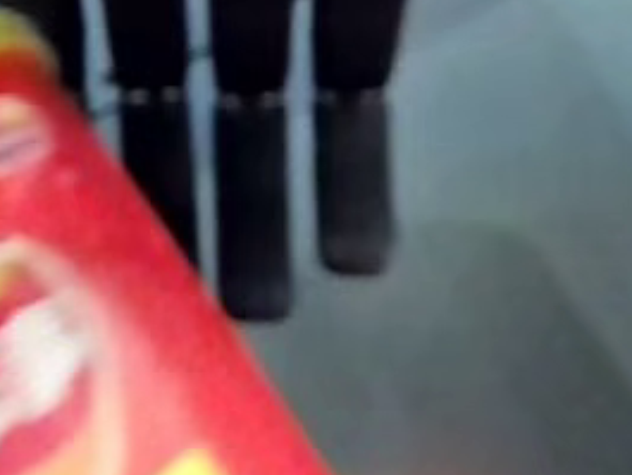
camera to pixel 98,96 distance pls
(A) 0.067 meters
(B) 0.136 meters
B
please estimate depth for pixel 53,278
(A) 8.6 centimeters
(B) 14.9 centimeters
A
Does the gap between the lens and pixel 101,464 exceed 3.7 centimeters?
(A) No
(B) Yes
B
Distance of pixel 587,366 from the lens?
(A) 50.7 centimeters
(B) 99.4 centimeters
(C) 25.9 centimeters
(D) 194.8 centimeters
C
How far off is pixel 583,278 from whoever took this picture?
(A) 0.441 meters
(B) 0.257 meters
B
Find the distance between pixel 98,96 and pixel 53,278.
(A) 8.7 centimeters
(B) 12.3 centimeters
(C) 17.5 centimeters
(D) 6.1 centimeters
D
